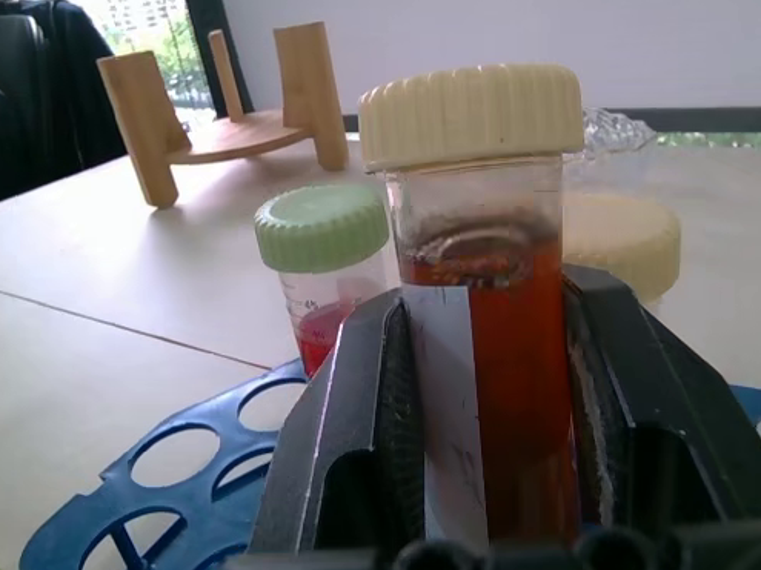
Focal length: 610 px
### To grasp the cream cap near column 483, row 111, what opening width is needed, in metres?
0.012 m

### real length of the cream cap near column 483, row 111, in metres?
0.030 m

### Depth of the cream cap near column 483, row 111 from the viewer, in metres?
0.077 m

